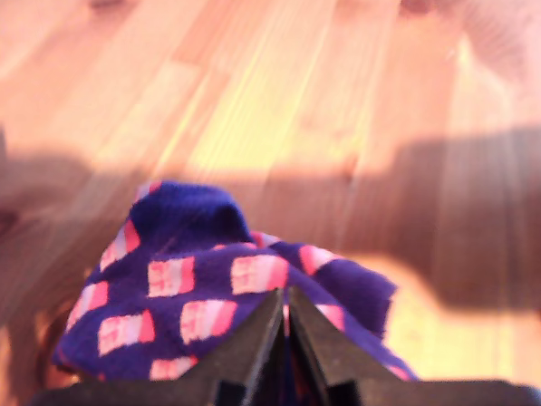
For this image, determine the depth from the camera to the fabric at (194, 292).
Depth: 15.8 centimetres.
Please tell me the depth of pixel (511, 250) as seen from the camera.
Pixel (511, 250) sits about 20.5 centimetres away.
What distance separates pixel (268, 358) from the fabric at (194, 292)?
7.0 centimetres or so.
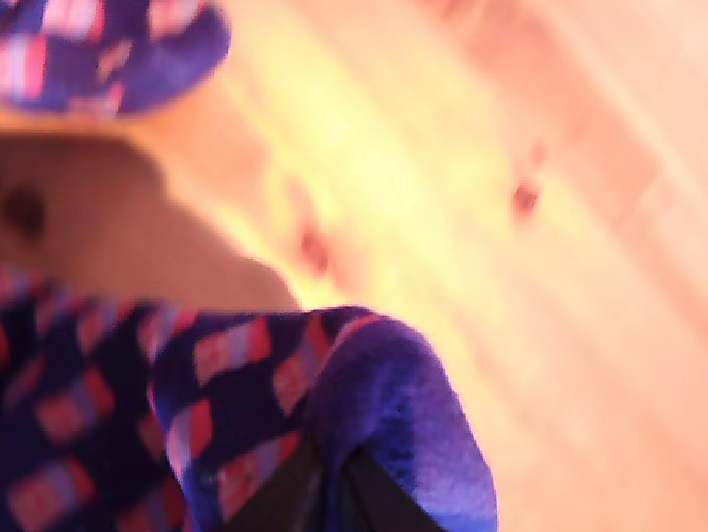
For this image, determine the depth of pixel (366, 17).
Depth: 30.0 centimetres.
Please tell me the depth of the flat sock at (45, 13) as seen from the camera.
The flat sock at (45, 13) sits about 21.8 centimetres away.
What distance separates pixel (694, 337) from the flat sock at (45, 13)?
30.7 centimetres or so.
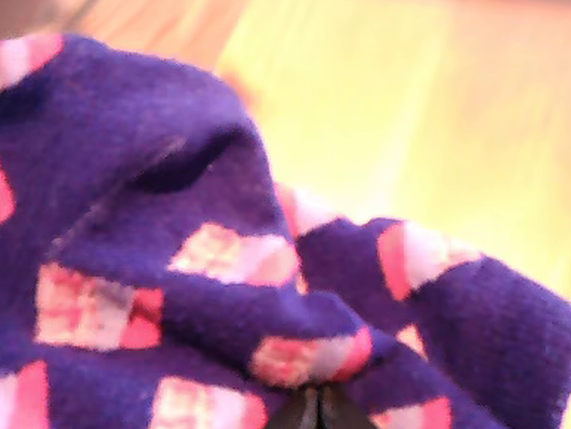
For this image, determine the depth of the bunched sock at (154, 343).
Depth: 11.8 centimetres.
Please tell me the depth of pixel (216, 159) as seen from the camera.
Pixel (216, 159) sits about 12.6 centimetres away.
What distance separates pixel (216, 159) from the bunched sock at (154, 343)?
3.6 centimetres or so.
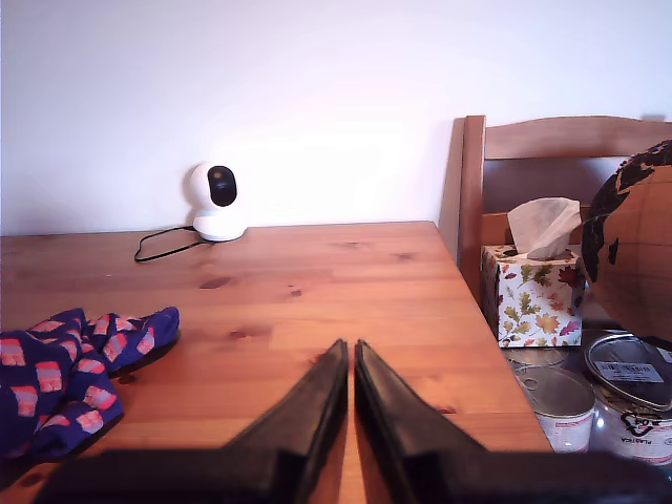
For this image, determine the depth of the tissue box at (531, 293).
Depth: 71.4 centimetres.
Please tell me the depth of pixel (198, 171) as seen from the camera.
Pixel (198, 171) sits about 80.5 centimetres away.
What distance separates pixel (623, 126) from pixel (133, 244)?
87.2 centimetres or so.
